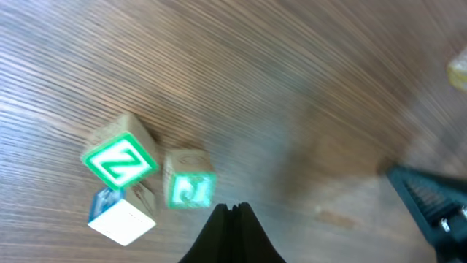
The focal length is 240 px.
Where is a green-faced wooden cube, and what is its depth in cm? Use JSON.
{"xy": [188, 171], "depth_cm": 15.5}
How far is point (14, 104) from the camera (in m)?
0.130
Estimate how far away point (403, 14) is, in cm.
18.8
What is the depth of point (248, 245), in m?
0.061
